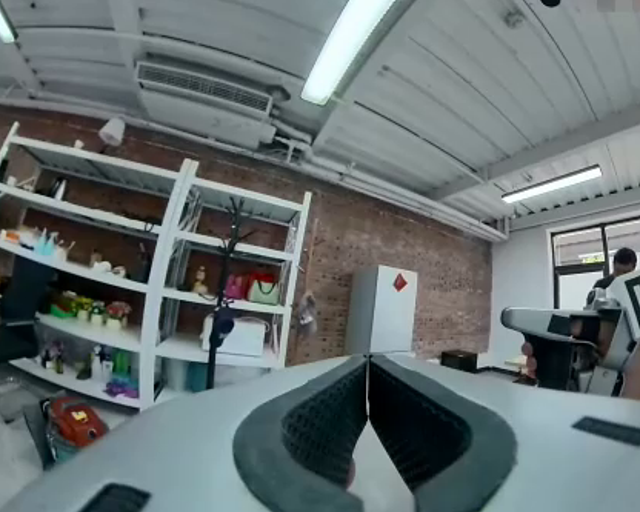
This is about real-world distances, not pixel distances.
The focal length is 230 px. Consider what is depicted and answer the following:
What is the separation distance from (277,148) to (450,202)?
112.57 inches

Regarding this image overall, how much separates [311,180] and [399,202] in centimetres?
123.1

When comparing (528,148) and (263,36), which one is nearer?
(263,36)

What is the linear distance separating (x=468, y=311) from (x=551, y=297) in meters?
1.585

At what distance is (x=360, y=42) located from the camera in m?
1.009

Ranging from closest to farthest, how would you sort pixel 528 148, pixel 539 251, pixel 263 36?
pixel 263 36, pixel 528 148, pixel 539 251

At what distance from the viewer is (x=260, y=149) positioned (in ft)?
8.214

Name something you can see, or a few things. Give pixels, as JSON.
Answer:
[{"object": "vacuum cleaner", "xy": [74, 423]}]

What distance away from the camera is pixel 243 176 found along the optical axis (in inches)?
100.52

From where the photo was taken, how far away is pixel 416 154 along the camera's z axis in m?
2.512

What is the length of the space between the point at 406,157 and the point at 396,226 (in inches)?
39.47

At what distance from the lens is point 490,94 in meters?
1.390

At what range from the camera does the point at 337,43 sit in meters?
1.050

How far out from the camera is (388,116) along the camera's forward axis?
6.578 ft

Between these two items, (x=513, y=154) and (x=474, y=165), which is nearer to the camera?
(x=513, y=154)

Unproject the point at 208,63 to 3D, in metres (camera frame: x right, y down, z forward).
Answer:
(-1.111, -1.723, 1.715)

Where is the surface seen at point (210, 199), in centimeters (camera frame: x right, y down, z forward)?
(-107.8, -53.5, 218.8)

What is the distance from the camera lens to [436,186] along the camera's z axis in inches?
122.34
